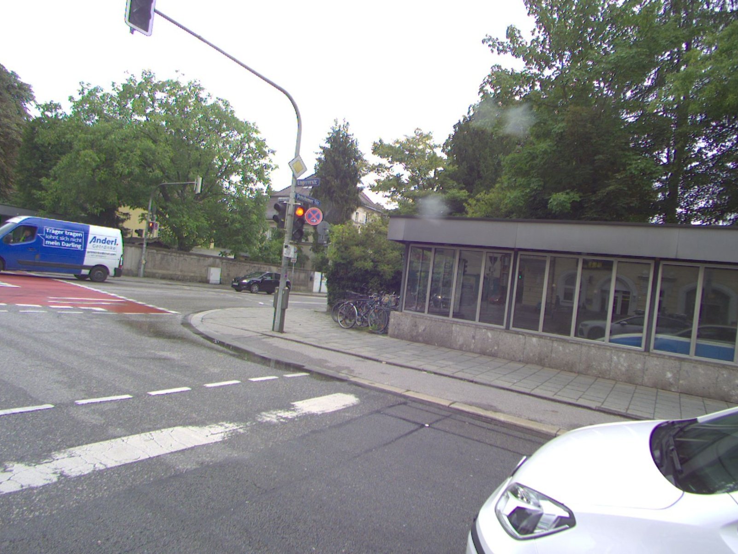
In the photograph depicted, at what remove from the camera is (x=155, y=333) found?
9516mm

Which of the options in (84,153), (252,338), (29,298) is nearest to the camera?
(252,338)

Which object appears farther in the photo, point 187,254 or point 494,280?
point 187,254

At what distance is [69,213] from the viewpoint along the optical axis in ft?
109

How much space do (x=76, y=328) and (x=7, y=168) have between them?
134 ft

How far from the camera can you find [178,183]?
3054cm

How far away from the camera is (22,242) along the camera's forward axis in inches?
739

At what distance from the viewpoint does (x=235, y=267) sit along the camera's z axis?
3416 centimetres

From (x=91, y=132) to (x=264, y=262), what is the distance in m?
13.9

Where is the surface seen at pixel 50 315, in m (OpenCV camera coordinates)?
(-6.71, 0.79, 10.12)

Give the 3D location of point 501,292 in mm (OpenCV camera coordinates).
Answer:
(4259, 495, 14326)

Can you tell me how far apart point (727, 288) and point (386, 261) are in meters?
10.4

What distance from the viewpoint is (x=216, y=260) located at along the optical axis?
3279 centimetres

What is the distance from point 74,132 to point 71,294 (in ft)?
54.9

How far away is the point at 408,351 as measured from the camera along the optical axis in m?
10.1

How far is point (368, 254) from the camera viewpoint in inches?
692

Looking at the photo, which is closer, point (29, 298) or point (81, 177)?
point (29, 298)

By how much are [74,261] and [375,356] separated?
56.3 ft

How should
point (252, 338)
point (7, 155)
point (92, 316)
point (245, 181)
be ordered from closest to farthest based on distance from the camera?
point (252, 338) < point (92, 316) < point (245, 181) < point (7, 155)

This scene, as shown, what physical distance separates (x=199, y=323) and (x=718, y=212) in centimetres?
1497

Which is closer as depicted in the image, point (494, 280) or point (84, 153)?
point (494, 280)

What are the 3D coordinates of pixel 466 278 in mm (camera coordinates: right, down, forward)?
(3250, 40, 15032)

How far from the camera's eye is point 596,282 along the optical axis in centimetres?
1276
